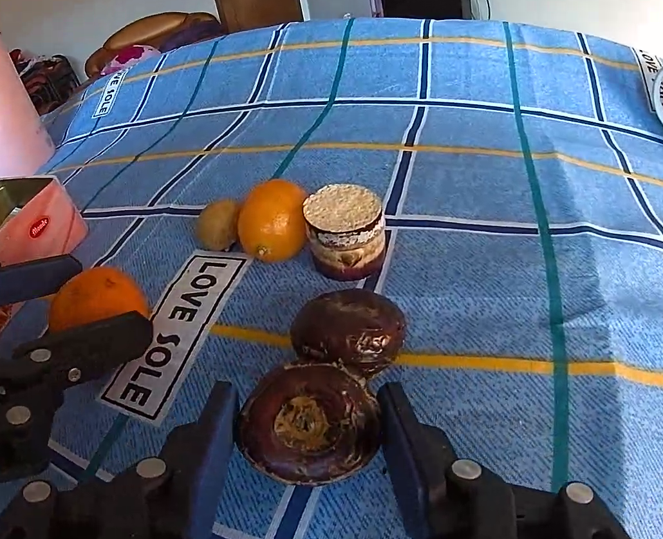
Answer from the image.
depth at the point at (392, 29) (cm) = 32.9
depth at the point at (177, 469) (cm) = 7.2
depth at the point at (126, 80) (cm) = 41.8
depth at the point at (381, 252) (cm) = 17.1
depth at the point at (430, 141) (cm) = 25.2
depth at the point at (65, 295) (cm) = 13.9
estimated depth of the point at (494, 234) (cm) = 17.7
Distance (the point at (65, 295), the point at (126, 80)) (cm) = 40.7
